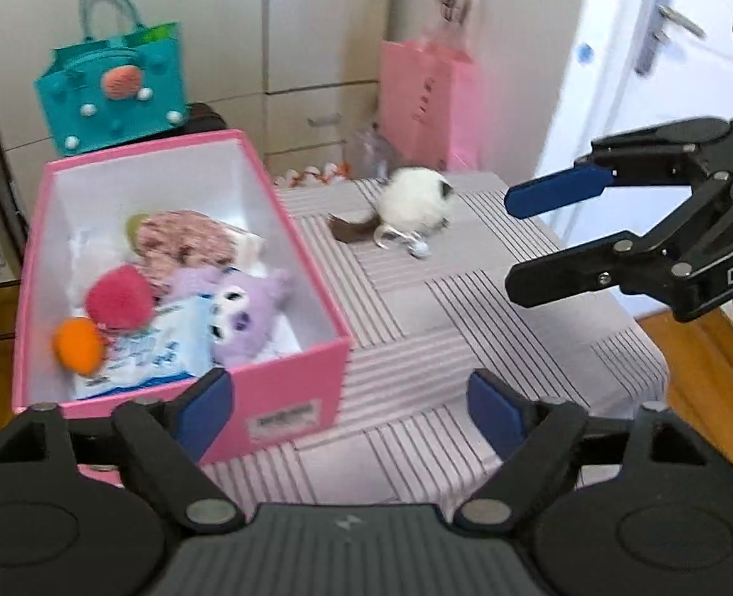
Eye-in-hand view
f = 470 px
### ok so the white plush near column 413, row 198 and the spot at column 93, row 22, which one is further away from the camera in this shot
spot at column 93, row 22

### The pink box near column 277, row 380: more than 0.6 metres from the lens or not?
no

